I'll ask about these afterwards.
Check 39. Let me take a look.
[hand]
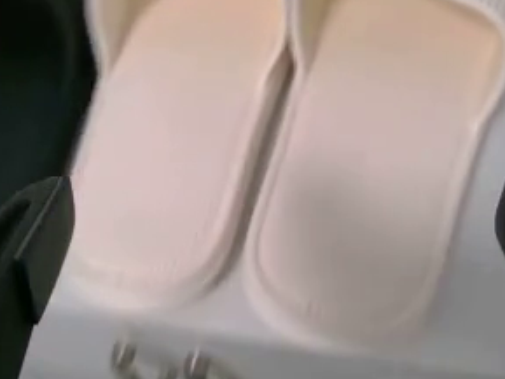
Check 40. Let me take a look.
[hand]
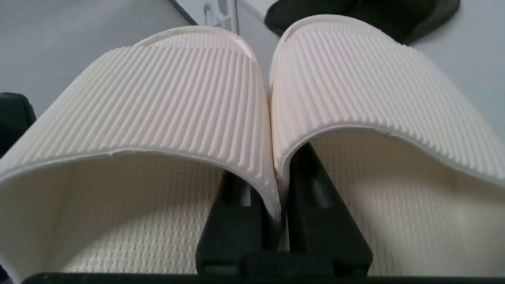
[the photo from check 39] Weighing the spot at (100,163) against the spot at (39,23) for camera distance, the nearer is the spot at (100,163).
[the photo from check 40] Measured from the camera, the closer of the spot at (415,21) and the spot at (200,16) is the spot at (415,21).
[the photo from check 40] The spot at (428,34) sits 32.2cm from the camera.
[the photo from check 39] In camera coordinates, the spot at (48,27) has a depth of 33.4cm.
